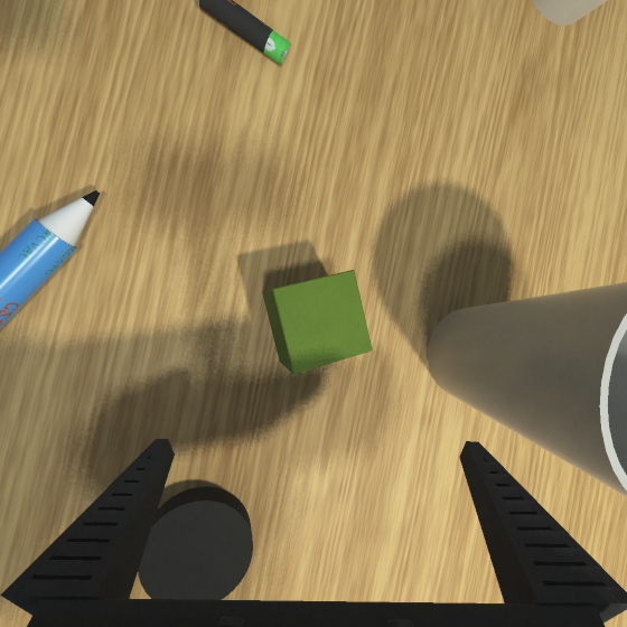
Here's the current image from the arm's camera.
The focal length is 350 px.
tool tip to the block at pixel column 317, row 321 along axis ... 49 mm.
tool tip to the battery at pixel column 249, row 28 along axis ... 143 mm.
tool tip to the cup at pixel column 545, row 373 along axis ... 17 mm.
tool tip to pixel column 571, row 156 along axis ... 178 mm.
tool tip to pixel column 448, row 349 along axis ... 68 mm.
